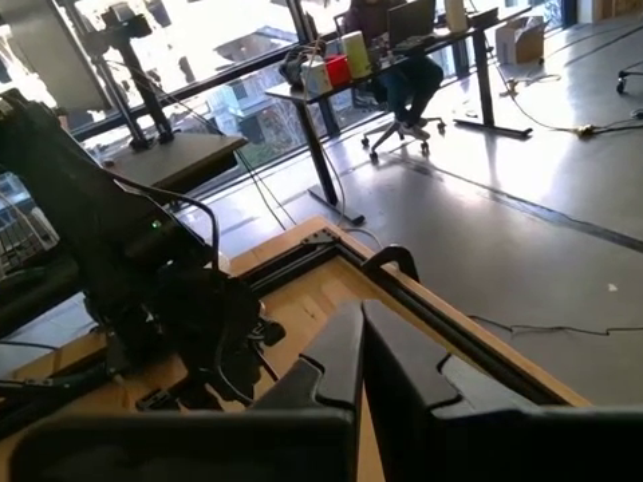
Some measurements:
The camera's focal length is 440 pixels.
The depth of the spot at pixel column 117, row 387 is 0.67 m.
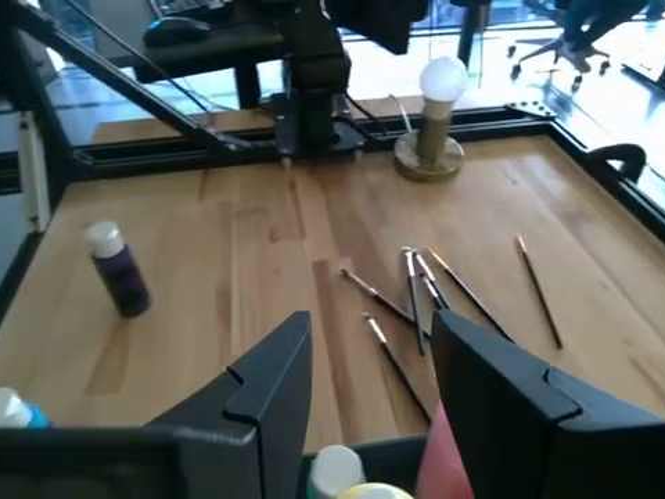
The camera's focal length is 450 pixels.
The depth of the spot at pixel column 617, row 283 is 0.47 m.
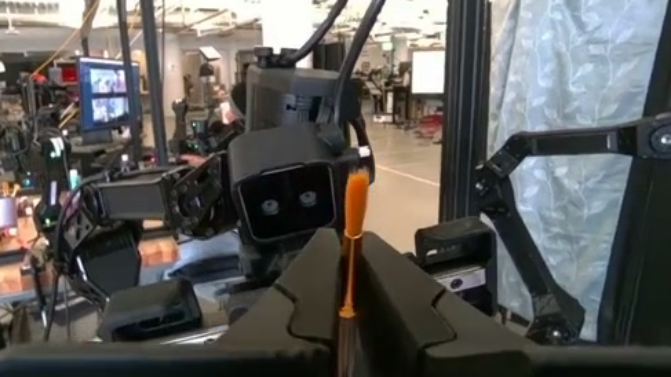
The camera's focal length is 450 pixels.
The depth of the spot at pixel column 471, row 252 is 0.23 m.
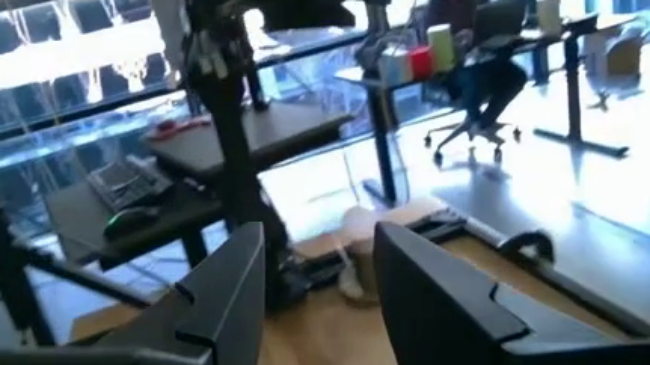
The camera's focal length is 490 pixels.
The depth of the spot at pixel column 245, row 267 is 0.08 m.
